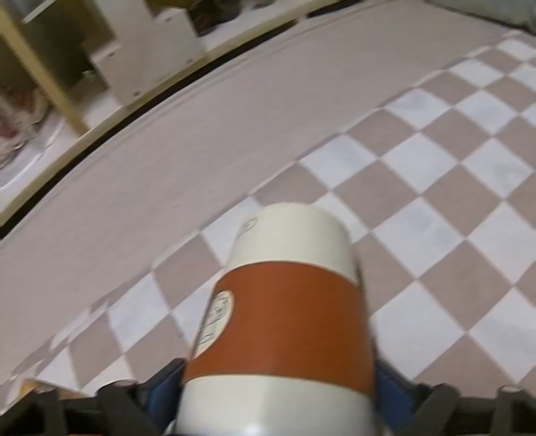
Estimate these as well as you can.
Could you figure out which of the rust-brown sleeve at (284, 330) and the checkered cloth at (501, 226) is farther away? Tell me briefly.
It would be the checkered cloth.
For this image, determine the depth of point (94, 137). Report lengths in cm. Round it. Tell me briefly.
Looks like 45 centimetres.
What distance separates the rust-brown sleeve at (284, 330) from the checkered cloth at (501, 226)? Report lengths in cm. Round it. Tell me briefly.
15 centimetres
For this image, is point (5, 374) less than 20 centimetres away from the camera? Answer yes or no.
no
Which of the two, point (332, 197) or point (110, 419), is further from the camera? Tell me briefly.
Point (332, 197) is more distant.
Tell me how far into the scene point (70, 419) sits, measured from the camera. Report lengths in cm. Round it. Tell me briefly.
Its depth is about 8 centimetres.
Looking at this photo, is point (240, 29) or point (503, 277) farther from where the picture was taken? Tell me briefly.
Point (240, 29), it's more distant.
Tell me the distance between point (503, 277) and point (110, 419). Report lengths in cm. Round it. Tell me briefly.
19 centimetres
